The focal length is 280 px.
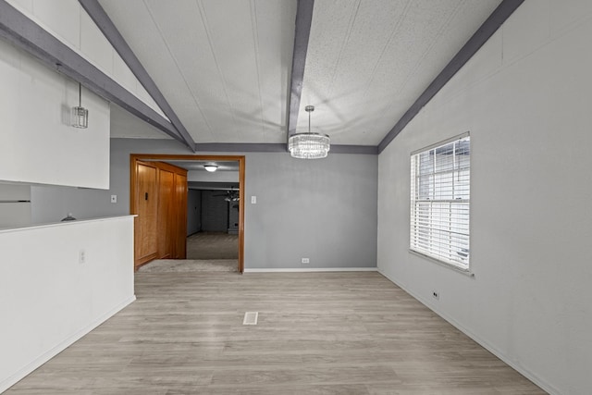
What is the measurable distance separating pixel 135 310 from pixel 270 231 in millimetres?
2412

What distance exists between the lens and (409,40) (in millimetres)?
2625

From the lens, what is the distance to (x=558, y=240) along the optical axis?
74.0 inches

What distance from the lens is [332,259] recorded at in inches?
204

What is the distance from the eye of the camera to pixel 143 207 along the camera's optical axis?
5.59m

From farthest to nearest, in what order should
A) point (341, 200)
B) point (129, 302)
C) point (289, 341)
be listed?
point (341, 200), point (129, 302), point (289, 341)

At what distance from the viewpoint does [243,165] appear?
5098mm

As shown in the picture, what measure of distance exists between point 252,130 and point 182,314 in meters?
2.85

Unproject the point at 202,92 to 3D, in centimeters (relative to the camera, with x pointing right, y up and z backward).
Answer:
(-117, 130, -347)

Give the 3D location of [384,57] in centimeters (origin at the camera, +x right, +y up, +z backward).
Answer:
(91, 143, -286)

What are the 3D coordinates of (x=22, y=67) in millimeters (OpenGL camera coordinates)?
(-2114, 1002, -2158)

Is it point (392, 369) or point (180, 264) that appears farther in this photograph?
point (180, 264)

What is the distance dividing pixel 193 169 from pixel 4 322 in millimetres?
6896

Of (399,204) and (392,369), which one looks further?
(399,204)

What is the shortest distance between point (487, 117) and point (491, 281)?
1.48m

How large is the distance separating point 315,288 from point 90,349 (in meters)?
2.72

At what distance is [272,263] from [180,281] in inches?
61.3

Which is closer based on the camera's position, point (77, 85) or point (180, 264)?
point (77, 85)

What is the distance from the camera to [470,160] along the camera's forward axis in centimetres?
278

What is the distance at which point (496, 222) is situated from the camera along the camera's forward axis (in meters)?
2.43

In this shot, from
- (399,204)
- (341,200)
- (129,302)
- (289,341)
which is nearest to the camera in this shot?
(289,341)

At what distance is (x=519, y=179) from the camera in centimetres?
220

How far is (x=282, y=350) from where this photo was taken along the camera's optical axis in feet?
7.97
